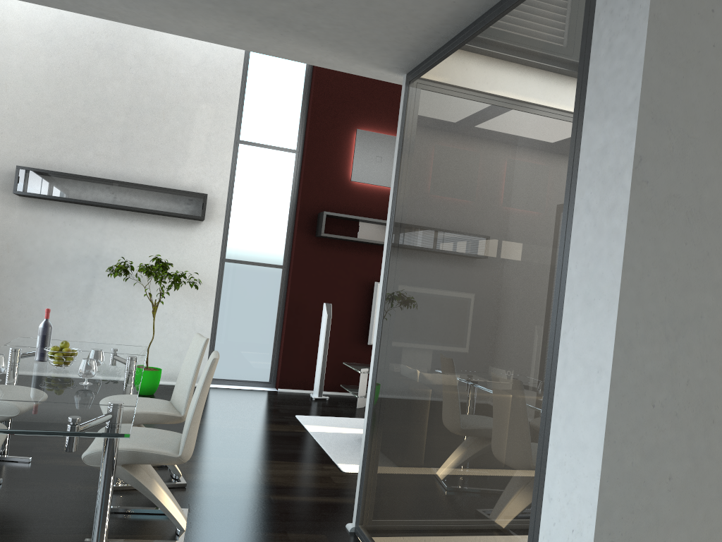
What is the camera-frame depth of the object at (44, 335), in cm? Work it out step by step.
Edge pixels: (48, 308), (41, 361)
True span across the line of sight ≈ 33.5 cm
Span in pixels = √((48 - 41)² + (361 - 308)²) = 53 px
Focal length ≈ 630 px
Depth = focal length × true span / span in pixels = 630 × 33.5 / 53 = 398.2 cm
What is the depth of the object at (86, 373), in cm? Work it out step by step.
Edge pixels: (87, 358), (87, 385)
True span across the line of sight ≈ 14.5 cm
Span in pixels = 385 - 358 = 27 px
Depth = focal length × true span / span in pixels = 630 × 14.5 / 27 = 338.3 cm
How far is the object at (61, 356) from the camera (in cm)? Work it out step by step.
Edge pixels: (47, 354), (77, 354)
True span across the line of sight ≈ 18.3 cm
Span in pixels = 77 - 47 = 30 px
Depth = focal length × true span / span in pixels = 630 × 18.3 / 30 = 384.3 cm
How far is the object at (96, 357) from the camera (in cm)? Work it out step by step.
Edge pixels: (97, 348), (97, 366)
True span across the line of sight ≈ 10.5 cm
Span in pixels = 366 - 348 = 18 px
Depth = focal length × true span / span in pixels = 630 × 10.5 / 18 = 367.5 cm
